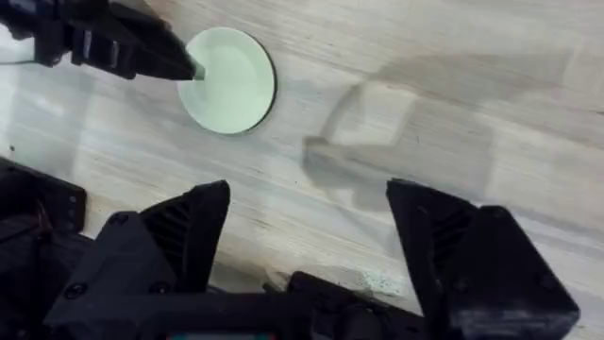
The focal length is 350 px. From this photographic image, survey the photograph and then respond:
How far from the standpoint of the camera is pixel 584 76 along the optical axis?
32.1cm

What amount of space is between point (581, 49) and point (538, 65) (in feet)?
0.121

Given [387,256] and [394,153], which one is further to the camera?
[387,256]

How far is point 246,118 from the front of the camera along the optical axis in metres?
0.388

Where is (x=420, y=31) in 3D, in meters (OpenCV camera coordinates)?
(0.112, -0.131, 0.339)

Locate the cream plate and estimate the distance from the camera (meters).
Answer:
(226, 80), 0.385 meters

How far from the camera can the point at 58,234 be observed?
475 mm

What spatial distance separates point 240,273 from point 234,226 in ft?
0.217

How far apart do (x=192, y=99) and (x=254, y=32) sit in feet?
0.345

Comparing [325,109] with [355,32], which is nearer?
[355,32]

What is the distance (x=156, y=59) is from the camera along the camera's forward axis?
1.082 ft

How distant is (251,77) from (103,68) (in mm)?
141

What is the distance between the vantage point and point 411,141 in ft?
1.198

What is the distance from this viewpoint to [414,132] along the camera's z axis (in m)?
0.362

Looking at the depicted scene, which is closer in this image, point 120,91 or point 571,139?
point 571,139

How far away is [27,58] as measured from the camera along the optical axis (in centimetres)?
43.2

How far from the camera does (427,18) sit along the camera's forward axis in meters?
0.335

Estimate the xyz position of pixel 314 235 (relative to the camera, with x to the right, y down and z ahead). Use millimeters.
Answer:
(10, 84, 413)
